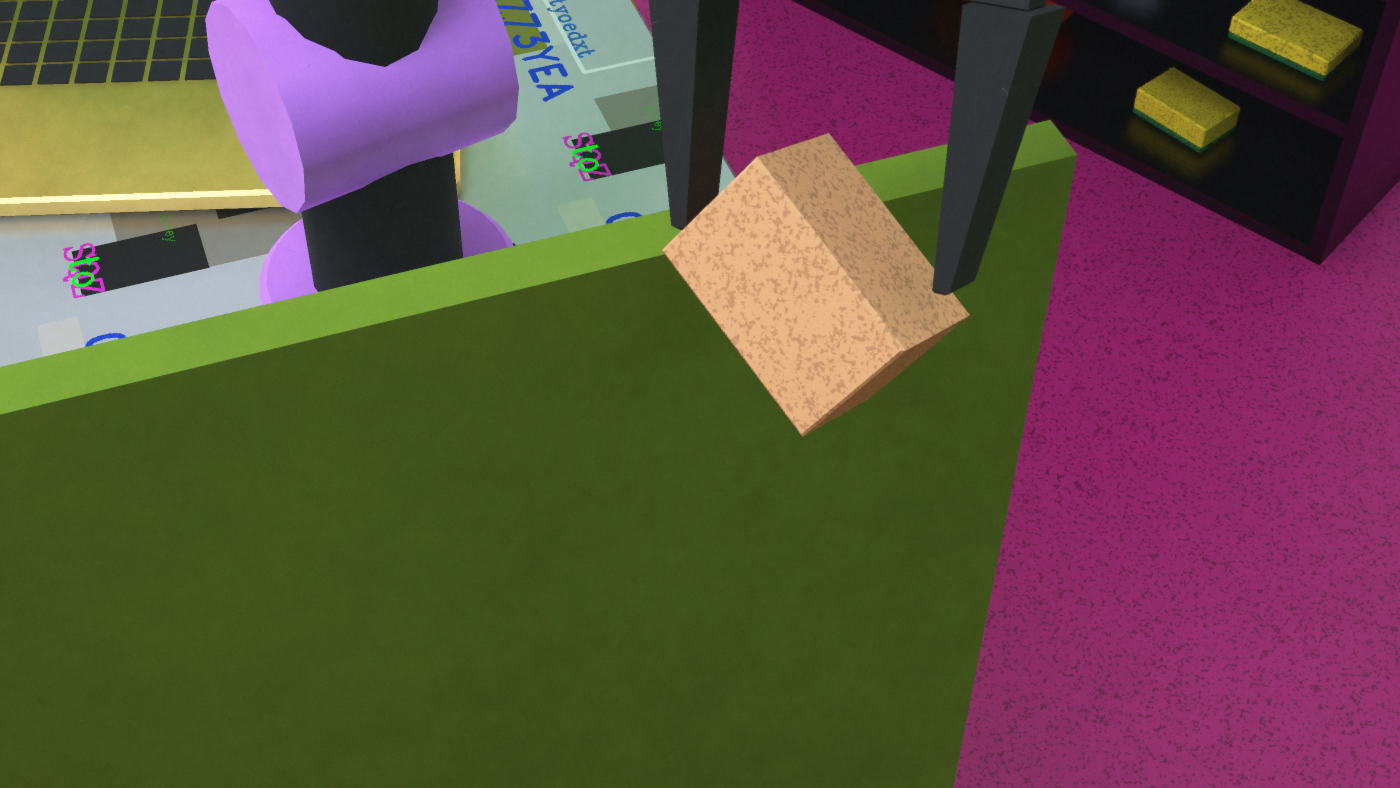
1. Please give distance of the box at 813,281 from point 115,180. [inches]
22.2
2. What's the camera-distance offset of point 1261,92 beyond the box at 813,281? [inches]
59.2
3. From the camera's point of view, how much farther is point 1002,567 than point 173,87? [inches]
31.0
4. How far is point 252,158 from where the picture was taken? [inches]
33.8
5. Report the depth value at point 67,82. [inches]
41.3
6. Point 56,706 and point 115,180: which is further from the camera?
point 115,180
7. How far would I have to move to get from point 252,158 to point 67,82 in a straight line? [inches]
9.7
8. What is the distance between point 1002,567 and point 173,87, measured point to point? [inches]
39.8
